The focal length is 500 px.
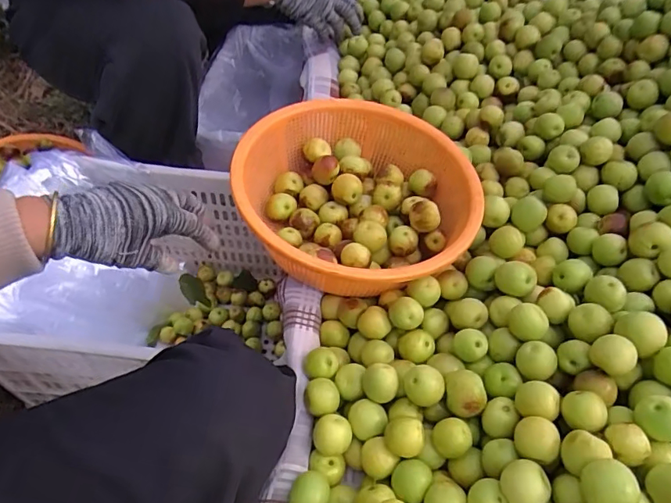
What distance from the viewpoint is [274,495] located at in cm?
41.1

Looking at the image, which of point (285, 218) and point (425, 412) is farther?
point (285, 218)

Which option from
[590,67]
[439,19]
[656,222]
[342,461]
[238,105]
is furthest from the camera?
[238,105]

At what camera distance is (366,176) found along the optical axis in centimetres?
61.0

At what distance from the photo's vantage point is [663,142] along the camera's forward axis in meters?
0.53

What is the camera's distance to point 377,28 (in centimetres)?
88.2

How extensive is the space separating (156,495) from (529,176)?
1.633 feet

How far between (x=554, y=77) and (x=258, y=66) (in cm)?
83.8

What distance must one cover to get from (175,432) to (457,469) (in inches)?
8.86

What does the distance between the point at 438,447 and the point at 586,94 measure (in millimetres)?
477

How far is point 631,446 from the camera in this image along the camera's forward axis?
13.70 inches

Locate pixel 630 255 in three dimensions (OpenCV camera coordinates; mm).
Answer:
(290, 4, 488)

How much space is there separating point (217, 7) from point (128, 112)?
242 mm

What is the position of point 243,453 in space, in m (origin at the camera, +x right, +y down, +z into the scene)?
(-0.067, 0.147, 0.361)

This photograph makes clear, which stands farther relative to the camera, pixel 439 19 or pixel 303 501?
pixel 439 19

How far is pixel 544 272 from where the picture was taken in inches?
19.71

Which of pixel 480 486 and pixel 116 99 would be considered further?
pixel 116 99

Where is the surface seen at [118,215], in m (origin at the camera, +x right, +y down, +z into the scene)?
(-0.179, -0.030, 0.410)

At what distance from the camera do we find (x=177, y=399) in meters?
0.37

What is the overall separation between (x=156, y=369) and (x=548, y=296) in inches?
13.56

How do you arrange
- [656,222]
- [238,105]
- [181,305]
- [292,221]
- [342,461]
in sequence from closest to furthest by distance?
[342,461], [656,222], [292,221], [181,305], [238,105]

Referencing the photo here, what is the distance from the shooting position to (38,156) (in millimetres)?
829

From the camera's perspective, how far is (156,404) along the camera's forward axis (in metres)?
0.37
